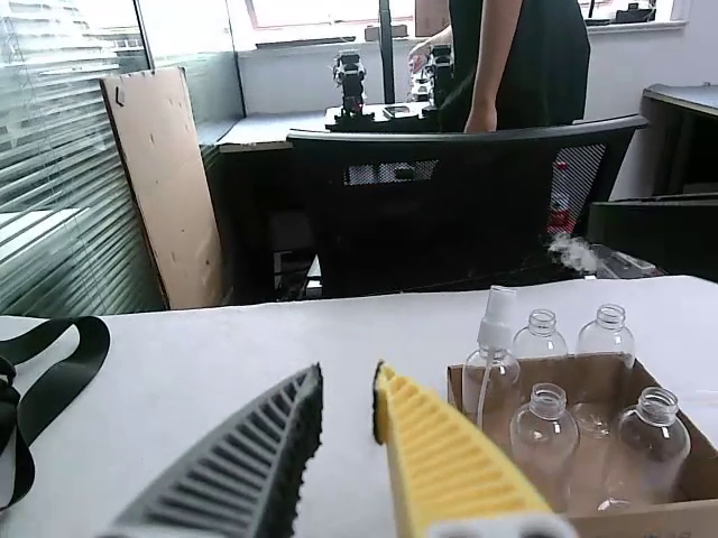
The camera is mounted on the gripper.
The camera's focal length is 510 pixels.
Judging from the image, how far is the spot at pixel (668, 191) from the capped bottle at (495, 342)?
Answer: about 2499 mm
Judging from the image, how far is the spot at pixel (137, 149) from the spot at pixel (278, 20)?
Answer: about 1415 mm
Judging from the image, how far is the black chair at (448, 203) from the spot at pixel (651, 371)?
Answer: about 368 mm
Judging from the image, how far is the spot at pixel (82, 515) from the spot at pixel (123, 34)?
Answer: about 1166 mm
Roughly how much farther back than the capped bottle at (495, 342) is the black chair at (448, 203)?
Answer: about 407 mm
Camera distance of the spot at pixel (668, 191)?
Answer: about 2401 mm
